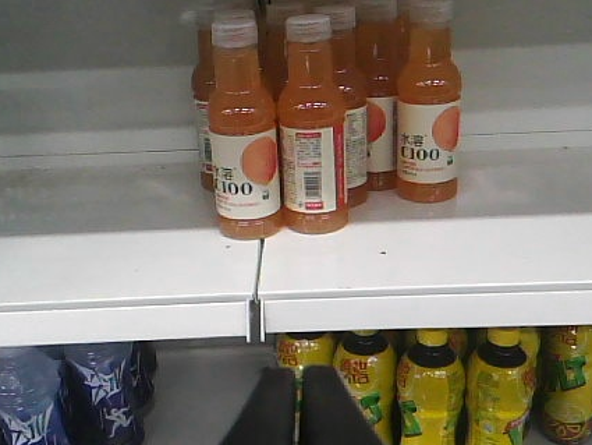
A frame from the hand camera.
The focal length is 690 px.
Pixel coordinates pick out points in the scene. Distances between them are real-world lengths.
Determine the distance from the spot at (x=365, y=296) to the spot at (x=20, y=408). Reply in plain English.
The actual distance between the spot at (x=365, y=296) and the spot at (x=20, y=408) is close to 37.3 centimetres.
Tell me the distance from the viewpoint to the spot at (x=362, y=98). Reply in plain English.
Looking through the camera, the spot at (x=362, y=98) is about 67.8 centimetres away.
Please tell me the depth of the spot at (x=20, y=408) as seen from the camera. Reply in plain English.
The z-distance from the camera to the spot at (x=20, y=408) is 68.1 centimetres.
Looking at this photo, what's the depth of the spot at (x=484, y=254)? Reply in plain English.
The depth of the spot at (x=484, y=254) is 60.4 centimetres.
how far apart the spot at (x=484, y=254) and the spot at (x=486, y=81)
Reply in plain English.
The Euclidean distance from the spot at (x=484, y=254) to the spot at (x=486, y=81) measures 30.5 centimetres.
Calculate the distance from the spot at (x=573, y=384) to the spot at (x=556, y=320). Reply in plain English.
Going straight from the spot at (x=573, y=384) to the spot at (x=556, y=320) covers 24.2 centimetres.
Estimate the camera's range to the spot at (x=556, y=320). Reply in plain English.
The camera's distance to the spot at (x=556, y=320) comes out to 55.4 centimetres.
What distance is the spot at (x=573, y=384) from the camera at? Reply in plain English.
The spot at (x=573, y=384) lies at roughly 75.3 centimetres from the camera.
